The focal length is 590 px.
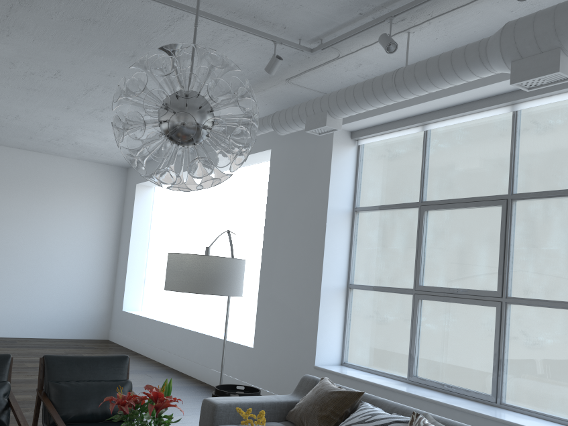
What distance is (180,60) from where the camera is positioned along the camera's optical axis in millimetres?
2161

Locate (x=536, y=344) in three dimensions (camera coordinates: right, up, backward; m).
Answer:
(6.74, -3.51, -15.94)

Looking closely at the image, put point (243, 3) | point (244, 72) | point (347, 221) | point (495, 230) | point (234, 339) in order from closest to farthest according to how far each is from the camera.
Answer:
point (243, 3), point (244, 72), point (347, 221), point (234, 339), point (495, 230)

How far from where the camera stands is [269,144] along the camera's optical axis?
696 cm

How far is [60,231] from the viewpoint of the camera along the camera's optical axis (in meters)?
10.5

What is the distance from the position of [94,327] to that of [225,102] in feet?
31.5

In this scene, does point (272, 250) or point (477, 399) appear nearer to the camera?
point (477, 399)

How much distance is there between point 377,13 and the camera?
13.4 ft

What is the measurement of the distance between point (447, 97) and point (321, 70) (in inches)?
44.3

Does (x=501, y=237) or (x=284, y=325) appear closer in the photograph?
(x=501, y=237)

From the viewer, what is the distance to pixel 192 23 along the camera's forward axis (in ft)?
14.7

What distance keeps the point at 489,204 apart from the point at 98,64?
3689 mm

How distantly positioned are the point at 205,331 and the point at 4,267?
422 centimetres

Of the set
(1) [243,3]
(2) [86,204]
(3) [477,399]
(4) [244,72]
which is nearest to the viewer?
(1) [243,3]

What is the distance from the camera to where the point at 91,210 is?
35.5ft

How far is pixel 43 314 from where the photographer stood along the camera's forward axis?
10278 mm

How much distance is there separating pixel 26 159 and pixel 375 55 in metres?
7.54

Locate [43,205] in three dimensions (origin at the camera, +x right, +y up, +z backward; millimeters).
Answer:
(-4233, 130, -10372)

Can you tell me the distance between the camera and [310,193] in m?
6.14

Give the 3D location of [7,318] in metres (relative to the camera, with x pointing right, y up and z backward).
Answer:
(-4.69, -1.79, -9.96)

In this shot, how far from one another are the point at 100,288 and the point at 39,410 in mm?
6910

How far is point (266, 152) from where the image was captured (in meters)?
7.11
